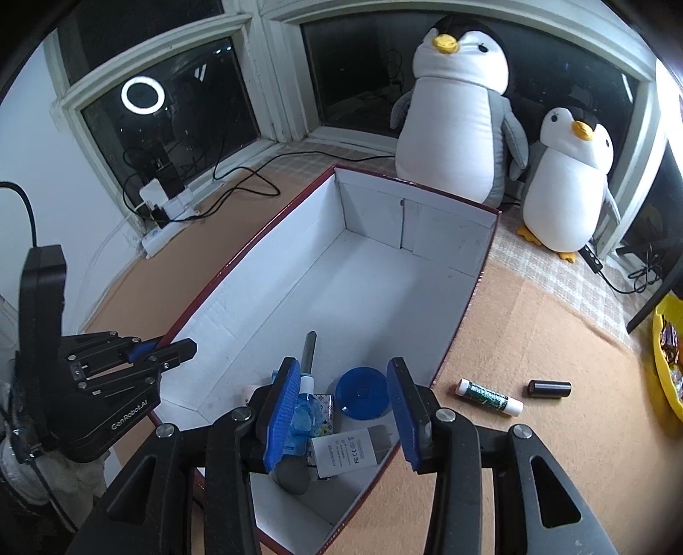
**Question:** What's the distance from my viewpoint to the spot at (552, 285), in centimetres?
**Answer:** 26.8 cm from the camera.

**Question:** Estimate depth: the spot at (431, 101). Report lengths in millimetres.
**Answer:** Looks like 256 mm.

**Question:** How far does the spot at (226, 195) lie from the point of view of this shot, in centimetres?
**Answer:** About 46.8 cm.

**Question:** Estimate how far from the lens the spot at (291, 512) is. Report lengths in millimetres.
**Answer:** Maybe 163 mm.

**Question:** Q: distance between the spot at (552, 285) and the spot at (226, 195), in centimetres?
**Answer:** roughly 57.9 cm

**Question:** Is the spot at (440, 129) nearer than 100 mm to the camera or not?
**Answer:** Nope.

